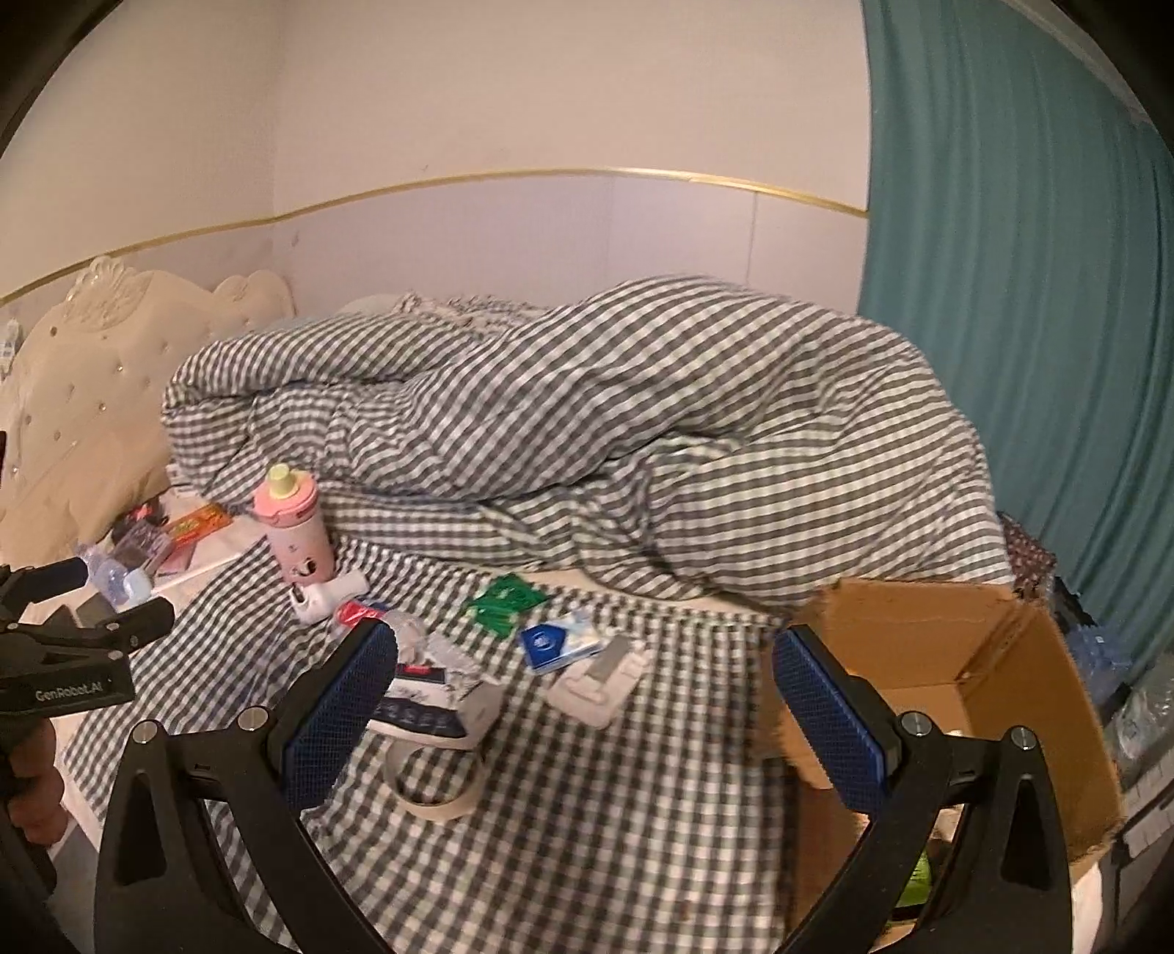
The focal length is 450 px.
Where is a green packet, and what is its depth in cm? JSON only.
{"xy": [507, 599], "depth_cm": 48.4}
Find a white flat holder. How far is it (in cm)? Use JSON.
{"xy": [599, 679], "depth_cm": 39.4}
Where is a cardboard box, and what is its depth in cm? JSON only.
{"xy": [954, 661], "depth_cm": 33.0}
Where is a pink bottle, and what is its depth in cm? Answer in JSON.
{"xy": [294, 525], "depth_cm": 44.4}
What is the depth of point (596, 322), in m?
0.422
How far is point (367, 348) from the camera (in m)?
0.570
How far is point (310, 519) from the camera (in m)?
0.462
